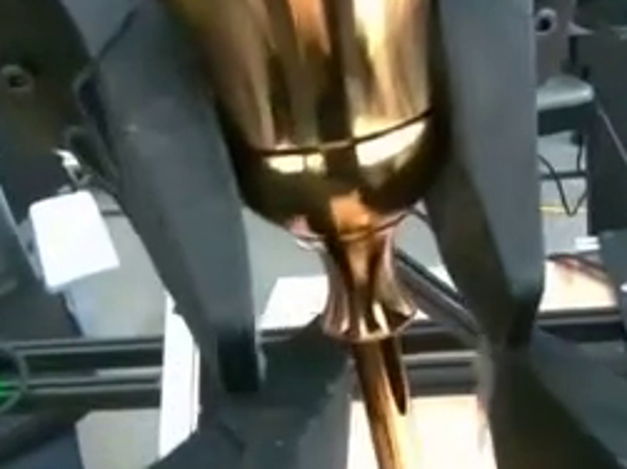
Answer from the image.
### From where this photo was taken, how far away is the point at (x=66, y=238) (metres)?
Roughly 1.155 m

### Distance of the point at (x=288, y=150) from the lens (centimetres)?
Roughly 9.5 cm

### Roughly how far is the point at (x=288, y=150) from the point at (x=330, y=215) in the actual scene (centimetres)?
Roughly 0.9 cm

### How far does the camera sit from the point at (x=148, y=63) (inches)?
Roughly 3.6 in

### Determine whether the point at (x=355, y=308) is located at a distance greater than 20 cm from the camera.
No

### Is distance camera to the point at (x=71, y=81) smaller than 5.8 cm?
No

